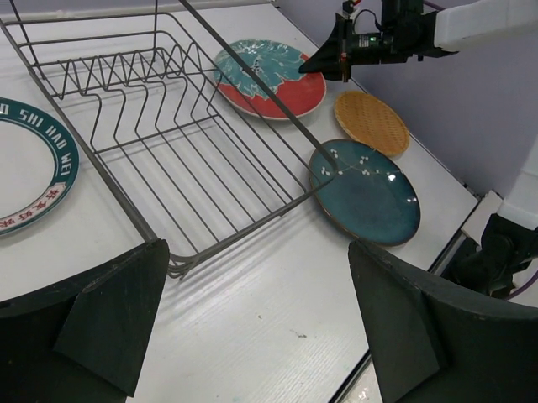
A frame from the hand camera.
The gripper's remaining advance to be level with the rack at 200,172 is 0.25 meters.
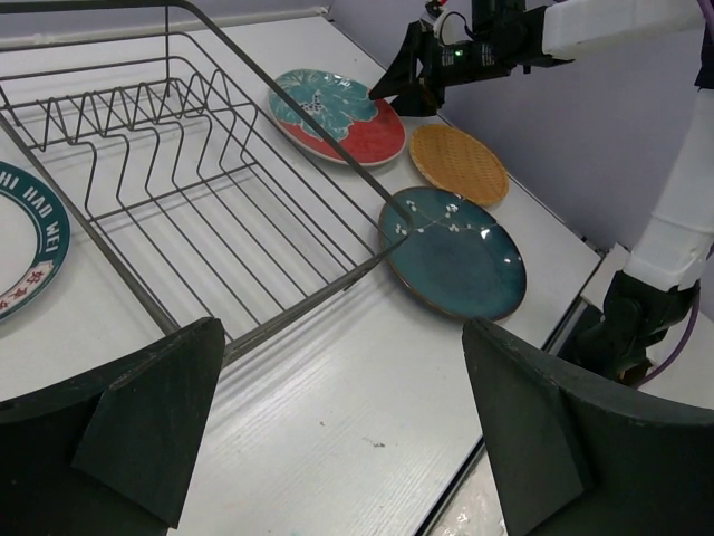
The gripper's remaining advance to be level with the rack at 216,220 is 0.27 meters.
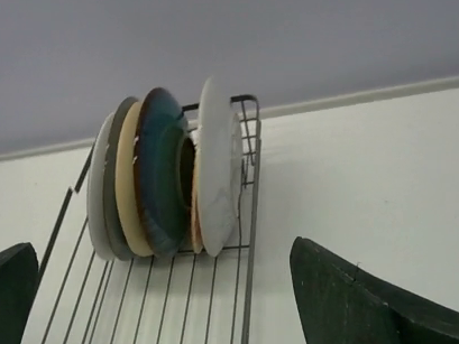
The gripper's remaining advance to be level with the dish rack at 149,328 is 0.14 meters.
